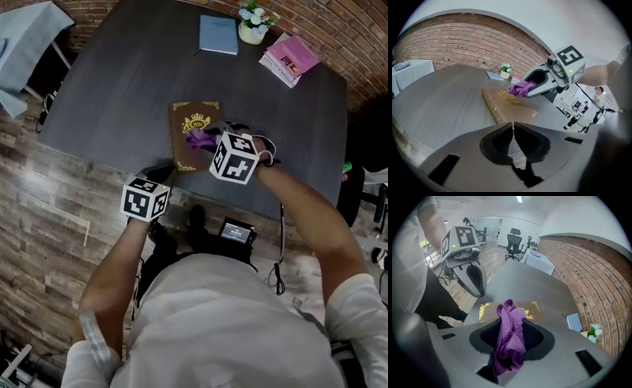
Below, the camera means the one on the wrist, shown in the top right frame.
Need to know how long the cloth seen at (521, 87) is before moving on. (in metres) 0.080 metres
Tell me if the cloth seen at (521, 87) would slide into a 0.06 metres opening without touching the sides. yes
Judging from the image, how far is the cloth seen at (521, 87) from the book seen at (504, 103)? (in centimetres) 7.8 centimetres
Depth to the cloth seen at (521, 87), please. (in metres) 0.158 metres
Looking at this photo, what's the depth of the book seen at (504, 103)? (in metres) 0.189 metres
